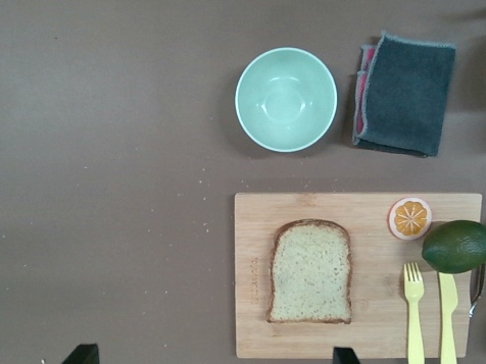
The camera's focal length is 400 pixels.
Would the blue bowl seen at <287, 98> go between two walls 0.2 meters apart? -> yes
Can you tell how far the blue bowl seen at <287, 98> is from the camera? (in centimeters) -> about 50.4 centimeters
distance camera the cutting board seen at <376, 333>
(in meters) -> about 0.559 meters
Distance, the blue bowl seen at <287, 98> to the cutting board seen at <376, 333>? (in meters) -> about 0.349 meters
